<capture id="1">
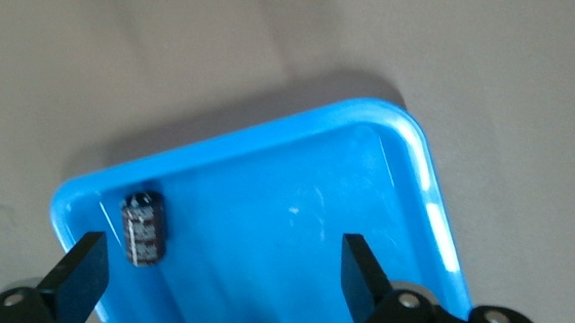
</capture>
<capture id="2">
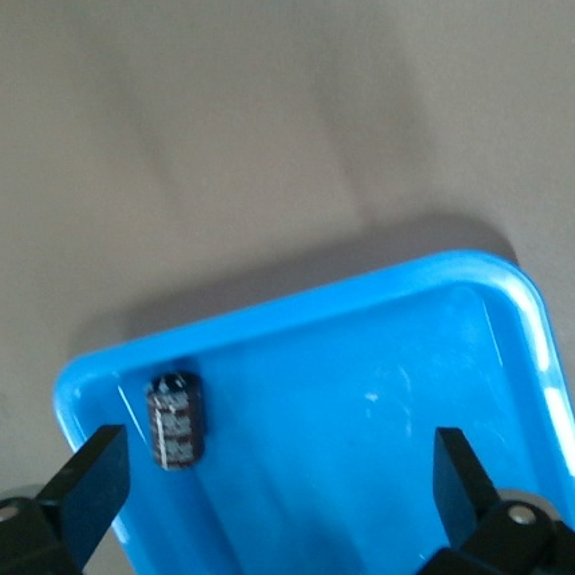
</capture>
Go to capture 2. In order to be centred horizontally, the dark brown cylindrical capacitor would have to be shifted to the right.
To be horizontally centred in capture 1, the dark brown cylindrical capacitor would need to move right.
